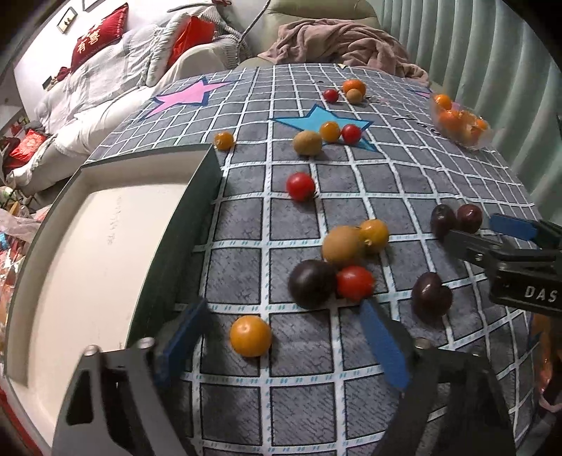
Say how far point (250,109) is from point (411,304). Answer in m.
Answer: 0.296 metres
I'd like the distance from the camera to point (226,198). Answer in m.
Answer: 0.166 metres
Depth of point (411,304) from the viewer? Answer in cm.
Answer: 11.0 centimetres
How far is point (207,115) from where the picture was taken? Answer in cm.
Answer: 26.3 centimetres
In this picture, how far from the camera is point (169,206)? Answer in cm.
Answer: 16.2 centimetres
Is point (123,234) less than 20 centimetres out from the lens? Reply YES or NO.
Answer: YES
